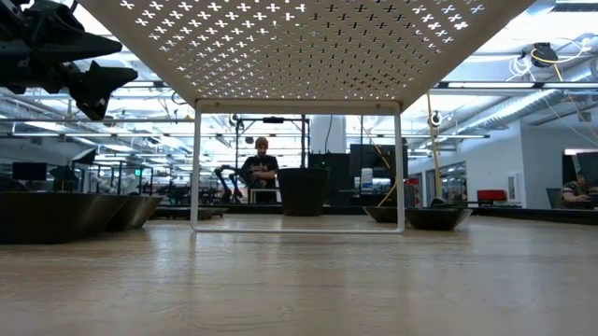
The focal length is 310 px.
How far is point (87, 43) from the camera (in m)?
0.334
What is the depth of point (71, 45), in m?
0.328
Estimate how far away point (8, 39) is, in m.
0.292
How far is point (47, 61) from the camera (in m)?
0.324
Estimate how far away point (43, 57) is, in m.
0.319
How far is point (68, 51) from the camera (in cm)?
32.4
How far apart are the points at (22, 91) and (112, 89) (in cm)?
10.3
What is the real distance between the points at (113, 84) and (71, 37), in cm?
6.5
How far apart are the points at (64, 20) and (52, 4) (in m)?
0.022
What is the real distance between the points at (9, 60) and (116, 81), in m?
0.102
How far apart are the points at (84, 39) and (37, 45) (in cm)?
4.2
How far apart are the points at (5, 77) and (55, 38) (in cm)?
8.0
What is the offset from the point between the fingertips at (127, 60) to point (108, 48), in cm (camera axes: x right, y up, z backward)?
-0.5, 0.4, 2.8
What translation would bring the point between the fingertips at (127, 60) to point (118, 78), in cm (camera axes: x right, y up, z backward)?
-2.2, -1.7, -1.7
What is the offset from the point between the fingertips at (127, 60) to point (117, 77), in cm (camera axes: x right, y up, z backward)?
-2.4, -1.5, -1.9
